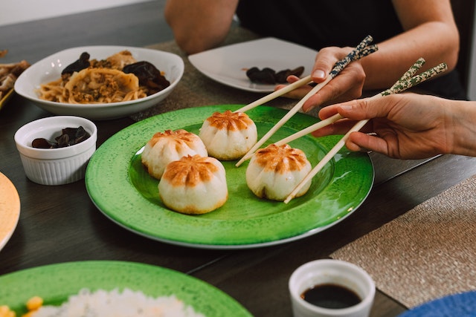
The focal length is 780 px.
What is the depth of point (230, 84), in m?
0.98
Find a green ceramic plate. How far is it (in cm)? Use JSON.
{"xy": [242, 205], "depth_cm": 74.8}
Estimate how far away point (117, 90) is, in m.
0.94
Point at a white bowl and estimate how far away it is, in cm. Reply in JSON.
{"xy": [97, 52], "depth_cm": 105.7}
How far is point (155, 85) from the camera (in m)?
0.95
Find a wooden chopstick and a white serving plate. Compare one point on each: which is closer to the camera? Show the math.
Wooden chopstick: pixel (360, 125), depth ≈ 79.4 cm
White serving plate: pixel (249, 58), depth ≈ 110.4 cm
Compare the depths: 79.4 < 110.4
Closer to the camera: wooden chopstick
